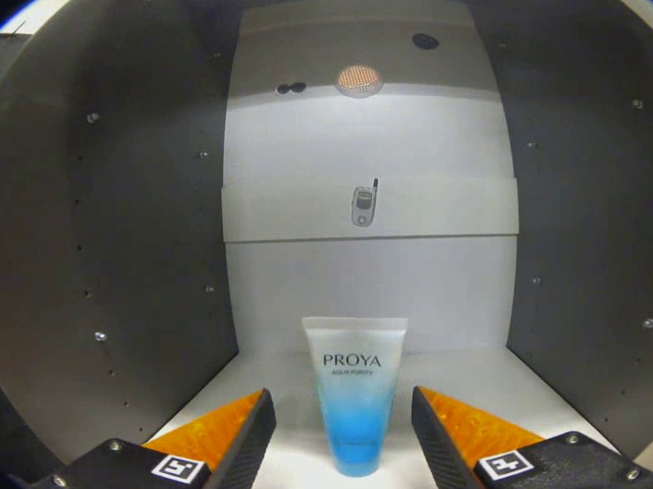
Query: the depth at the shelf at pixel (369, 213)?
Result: The shelf at pixel (369, 213) sits about 12.5 in away.
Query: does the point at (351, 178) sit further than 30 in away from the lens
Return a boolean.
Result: False
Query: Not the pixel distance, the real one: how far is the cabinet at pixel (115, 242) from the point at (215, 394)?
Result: roughly 7.6 in
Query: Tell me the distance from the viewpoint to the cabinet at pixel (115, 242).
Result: It's roughly 7.0 in from the lens.
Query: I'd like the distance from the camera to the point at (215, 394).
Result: That's 10.0 in.
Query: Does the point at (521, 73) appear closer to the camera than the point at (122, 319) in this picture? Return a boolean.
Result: False
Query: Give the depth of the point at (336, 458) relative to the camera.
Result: I'd say 5.7 in.
